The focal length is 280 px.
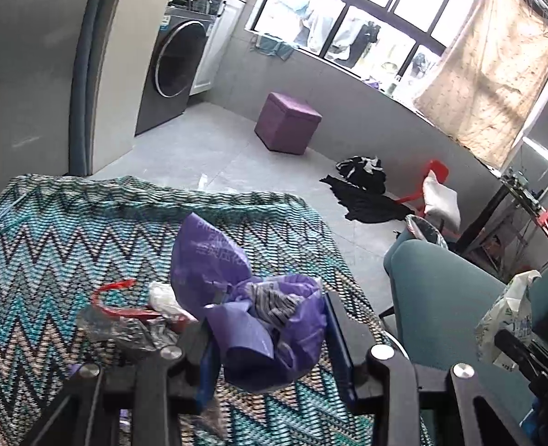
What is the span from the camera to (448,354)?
56.9cm

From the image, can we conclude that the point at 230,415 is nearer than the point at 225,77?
Yes

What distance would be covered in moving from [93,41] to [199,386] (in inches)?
43.26

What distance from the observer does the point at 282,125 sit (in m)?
1.77

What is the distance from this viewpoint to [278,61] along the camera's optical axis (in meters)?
1.90

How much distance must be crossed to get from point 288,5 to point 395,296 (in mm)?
2211

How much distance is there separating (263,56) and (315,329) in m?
2.24

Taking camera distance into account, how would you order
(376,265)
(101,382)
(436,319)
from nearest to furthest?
(101,382) < (436,319) < (376,265)

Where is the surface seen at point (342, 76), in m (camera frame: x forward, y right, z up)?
(1.863, 0.506, 1.097)

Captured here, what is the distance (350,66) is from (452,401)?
8.309 ft

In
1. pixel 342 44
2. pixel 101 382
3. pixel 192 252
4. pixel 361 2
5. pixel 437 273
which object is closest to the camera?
pixel 101 382

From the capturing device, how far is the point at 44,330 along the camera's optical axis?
21.0 centimetres

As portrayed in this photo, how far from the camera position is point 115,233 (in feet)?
1.14

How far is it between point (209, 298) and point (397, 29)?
2391 millimetres

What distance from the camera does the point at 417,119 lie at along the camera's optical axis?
188.4cm

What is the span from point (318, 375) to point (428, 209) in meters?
1.78

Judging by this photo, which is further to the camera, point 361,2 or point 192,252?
point 361,2

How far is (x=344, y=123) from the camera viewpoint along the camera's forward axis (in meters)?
2.05

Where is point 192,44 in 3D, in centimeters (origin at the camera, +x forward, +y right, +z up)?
(136.5, -47.9, 104.8)

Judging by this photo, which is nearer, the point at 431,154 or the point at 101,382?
the point at 101,382

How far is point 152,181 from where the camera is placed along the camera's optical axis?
47.01 inches

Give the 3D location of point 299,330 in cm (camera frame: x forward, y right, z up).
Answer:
(9.4, 0.9, -3.8)

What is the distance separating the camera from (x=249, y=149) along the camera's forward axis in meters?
1.80
